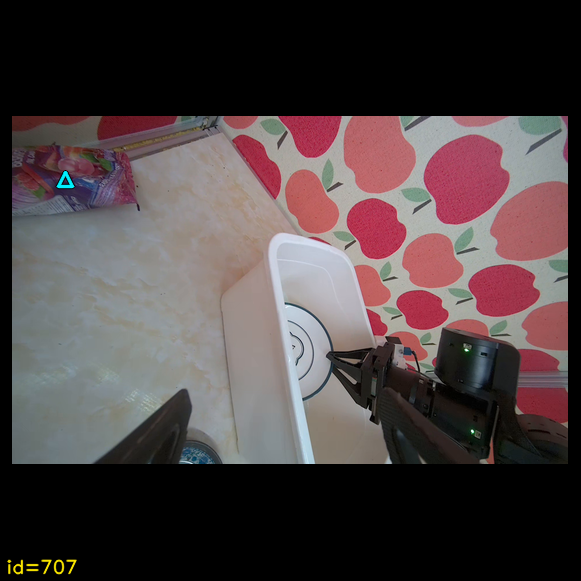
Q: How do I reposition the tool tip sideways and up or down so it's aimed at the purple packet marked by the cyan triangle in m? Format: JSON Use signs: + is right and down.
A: {"right_m": -0.243, "down_m": -0.090}
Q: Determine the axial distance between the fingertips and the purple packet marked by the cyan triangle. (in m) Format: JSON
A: {"answer_m": 0.179}
